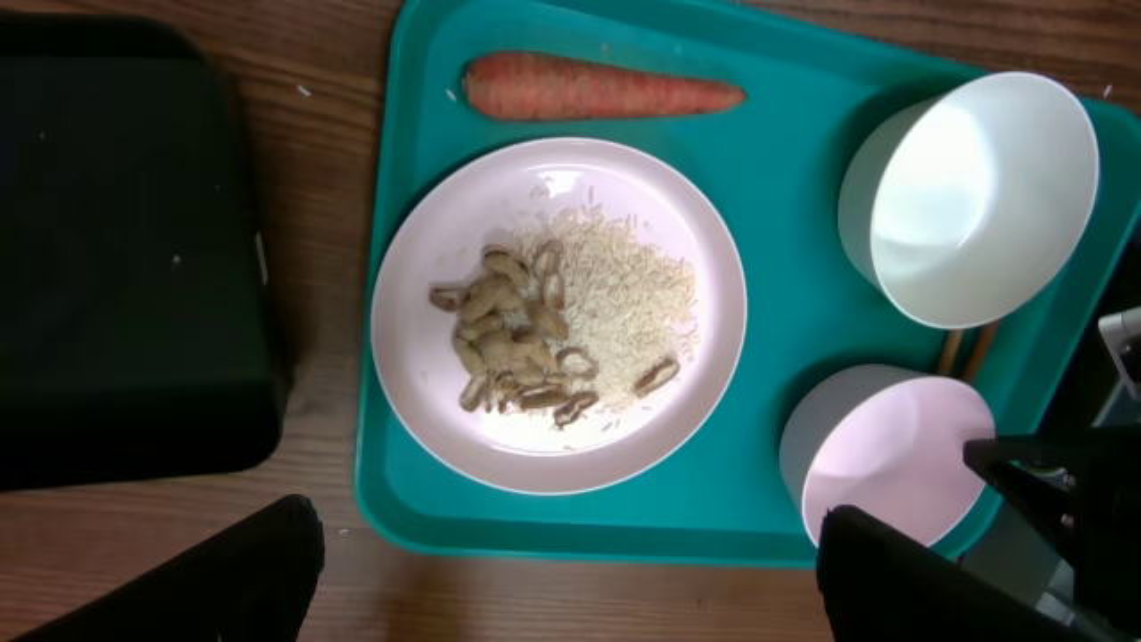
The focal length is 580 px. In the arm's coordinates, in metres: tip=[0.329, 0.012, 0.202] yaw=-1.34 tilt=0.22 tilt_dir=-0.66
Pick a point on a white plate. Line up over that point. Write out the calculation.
White plate: at (548, 175)
Spot straight below the gripper: (502, 267)
Error right in the picture ~ 0.022 m
Error up in the picture ~ 0.042 m
Picture right, in the arm's axes = (cos(yaw), sin(yaw)) = (cos(-1.34), sin(-1.34)) = (0.229, -0.973)
Picture up, in the arm's axes = (-sin(yaw), cos(yaw)) = (0.973, 0.229)
Move = error right * picture right + error up * picture up = 0.022 * (0.229, -0.973) + 0.042 * (0.973, 0.229) = (0.046, -0.012) m
Goal = tip + move = (0.329, 0.012) + (0.046, -0.012) = (0.375, 0.000) m
Length of the move = sqrt(0.046**2 + (-0.012)**2) = 0.048 m
Lined up before the move (within 0.02 m)? 0.048 >= 0.02, so no
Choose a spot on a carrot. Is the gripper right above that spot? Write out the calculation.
Carrot: at (525, 86)
Spot straight below the gripper: (502, 267)
Error right in the picture ~ 0.009 m
Error up in the picture ~ 0.079 m
Picture right, in the arm's axes = (cos(yaw), sin(yaw)) = (cos(-1.34), sin(-1.34)) = (0.229, -0.973)
Picture up, in the arm's axes = (-sin(yaw), cos(yaw)) = (0.973, 0.229)
Move = error right * picture right + error up * picture up = 0.009 * (0.229, -0.973) + 0.079 * (0.973, 0.229) = (0.079, 0.009) m
Goal = tip + move = (0.329, 0.012) + (0.079, 0.009) = (0.408, 0.021) m
Length of the move = sqrt(0.079**2 + 0.009**2) = 0.080 m
Lined up (within 0.02 m)? 0.080 >= 0.02, so no
